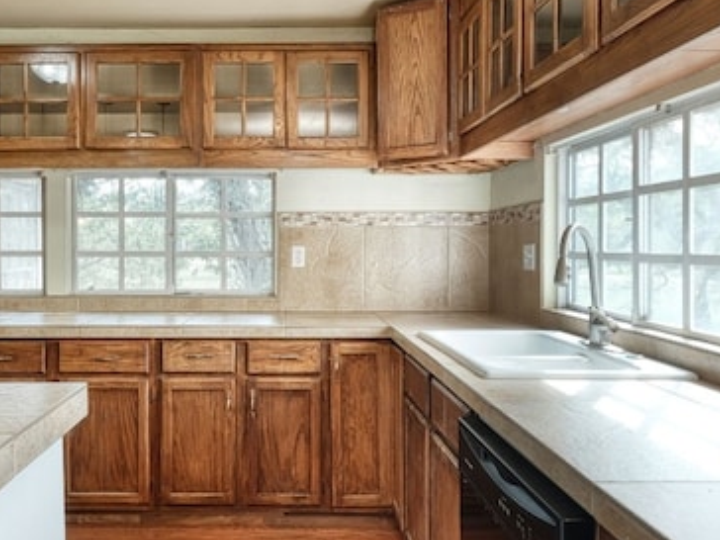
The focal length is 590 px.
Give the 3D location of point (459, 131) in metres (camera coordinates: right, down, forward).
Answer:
(0.41, -0.60, 2.61)

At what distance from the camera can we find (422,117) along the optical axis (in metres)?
2.68

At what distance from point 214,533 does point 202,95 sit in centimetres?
200

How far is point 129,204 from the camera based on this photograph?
9.92 ft

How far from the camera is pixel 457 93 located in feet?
8.56

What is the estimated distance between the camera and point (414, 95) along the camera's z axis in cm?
268

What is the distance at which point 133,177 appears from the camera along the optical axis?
3003 mm

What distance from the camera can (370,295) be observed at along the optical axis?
3162mm

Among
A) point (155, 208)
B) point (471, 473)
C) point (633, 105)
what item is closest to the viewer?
point (471, 473)

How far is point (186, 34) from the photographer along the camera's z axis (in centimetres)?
284

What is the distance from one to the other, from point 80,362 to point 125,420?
1.08ft

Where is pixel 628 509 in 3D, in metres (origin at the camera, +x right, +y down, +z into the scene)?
(0.36, 0.33, 0.90)

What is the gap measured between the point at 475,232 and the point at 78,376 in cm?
211

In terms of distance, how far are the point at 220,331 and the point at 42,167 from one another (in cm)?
124

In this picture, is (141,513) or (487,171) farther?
(487,171)

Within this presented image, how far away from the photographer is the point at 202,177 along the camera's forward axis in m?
3.06

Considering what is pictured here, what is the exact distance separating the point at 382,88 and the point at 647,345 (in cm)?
152

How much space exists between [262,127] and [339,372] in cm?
122

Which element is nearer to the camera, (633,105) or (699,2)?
(699,2)

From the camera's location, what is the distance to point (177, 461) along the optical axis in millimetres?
2553

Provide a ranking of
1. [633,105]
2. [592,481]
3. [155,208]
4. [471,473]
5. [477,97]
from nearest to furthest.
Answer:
1. [592,481]
2. [471,473]
3. [633,105]
4. [477,97]
5. [155,208]

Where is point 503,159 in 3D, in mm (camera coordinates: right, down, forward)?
(608, -493, 2687)

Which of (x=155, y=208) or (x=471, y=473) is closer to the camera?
(x=471, y=473)
